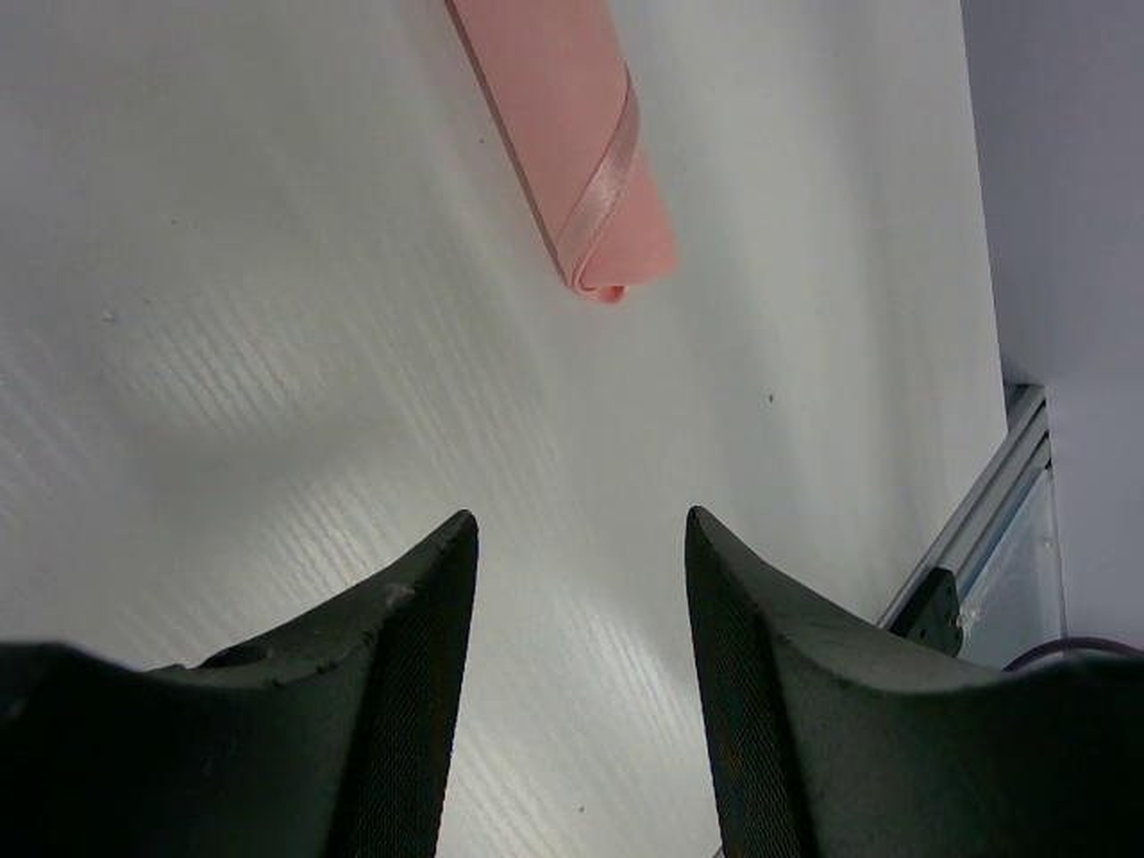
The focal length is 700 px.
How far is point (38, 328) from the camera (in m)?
0.141
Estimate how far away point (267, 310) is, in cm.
17.0
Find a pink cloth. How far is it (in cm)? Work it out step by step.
Location: (546, 54)
Opposite edges: (516, 157), (636, 108)
Apparent size = √((636 - 516)² + (157 - 108)²) = 130 px
Actual size ≈ 3.7 cm
Depth = focal length · actual size / apparent size = 700 · 3.7 / 130 = 19.9 cm
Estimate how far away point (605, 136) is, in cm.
19.5
